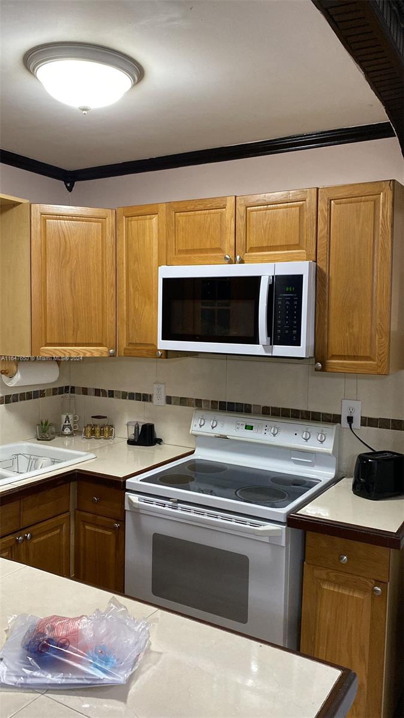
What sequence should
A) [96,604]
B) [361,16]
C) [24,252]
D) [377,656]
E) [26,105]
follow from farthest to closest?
[24,252], [26,105], [377,656], [96,604], [361,16]

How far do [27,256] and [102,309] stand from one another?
0.44 meters

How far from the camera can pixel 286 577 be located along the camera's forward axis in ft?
6.92

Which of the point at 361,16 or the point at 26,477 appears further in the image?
the point at 26,477

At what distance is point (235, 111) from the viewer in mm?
2373

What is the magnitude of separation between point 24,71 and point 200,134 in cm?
92

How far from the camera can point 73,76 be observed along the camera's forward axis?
6.35ft

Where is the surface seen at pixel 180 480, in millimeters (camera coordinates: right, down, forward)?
(-95, 535, 2527)

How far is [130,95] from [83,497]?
69.2 inches

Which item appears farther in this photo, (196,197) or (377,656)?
(196,197)

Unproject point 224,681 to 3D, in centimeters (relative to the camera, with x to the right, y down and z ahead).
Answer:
(4, 60, 107)

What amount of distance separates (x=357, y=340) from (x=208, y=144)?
127cm

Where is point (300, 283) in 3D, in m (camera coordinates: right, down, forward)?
(0.39, -0.30, 2.29)

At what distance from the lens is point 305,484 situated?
8.14 ft

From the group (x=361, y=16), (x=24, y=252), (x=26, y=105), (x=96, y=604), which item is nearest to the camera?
(x=361, y=16)

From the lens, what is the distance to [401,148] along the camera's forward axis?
6.38ft

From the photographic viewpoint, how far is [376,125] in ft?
8.09

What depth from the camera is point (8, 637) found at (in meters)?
1.16

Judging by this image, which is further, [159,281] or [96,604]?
[159,281]

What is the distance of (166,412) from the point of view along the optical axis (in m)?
3.16

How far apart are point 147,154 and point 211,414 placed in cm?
141

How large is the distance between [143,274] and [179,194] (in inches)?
22.1

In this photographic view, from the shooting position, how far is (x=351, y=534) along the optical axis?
6.51ft
